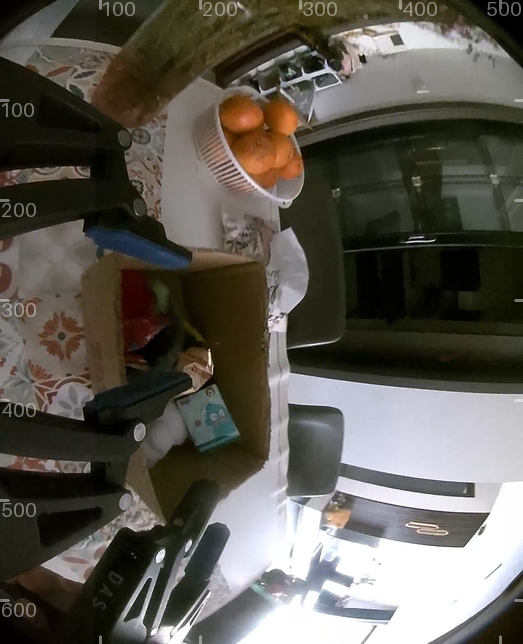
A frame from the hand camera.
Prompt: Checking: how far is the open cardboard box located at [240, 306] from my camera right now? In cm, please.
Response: around 25.8 centimetres

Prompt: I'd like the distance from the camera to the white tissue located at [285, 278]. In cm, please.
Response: around 39.1 centimetres

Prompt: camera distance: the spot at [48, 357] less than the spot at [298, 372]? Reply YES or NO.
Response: YES

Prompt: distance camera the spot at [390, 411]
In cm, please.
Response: around 111.9 centimetres

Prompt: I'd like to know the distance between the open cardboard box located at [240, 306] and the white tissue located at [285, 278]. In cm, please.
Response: around 15.8 centimetres

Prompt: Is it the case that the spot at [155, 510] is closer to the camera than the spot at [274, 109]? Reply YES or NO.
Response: YES

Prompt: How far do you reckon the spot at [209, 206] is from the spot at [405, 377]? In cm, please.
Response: around 120.5 centimetres

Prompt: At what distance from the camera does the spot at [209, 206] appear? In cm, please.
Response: around 37.1 centimetres

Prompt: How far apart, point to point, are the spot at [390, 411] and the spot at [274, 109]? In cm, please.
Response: around 138.7 centimetres

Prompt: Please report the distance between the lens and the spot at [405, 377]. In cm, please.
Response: around 105.8 centimetres

